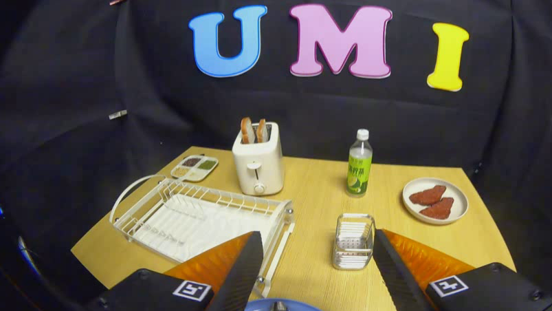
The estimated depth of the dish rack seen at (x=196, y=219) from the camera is 544 millimeters.
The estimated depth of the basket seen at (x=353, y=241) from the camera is 424 millimeters.
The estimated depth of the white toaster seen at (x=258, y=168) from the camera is 581 millimeters.
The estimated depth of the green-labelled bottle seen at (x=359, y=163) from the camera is 528 millimeters.
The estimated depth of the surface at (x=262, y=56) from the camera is 740 millimeters.
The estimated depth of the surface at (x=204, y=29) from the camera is 728 millimeters.
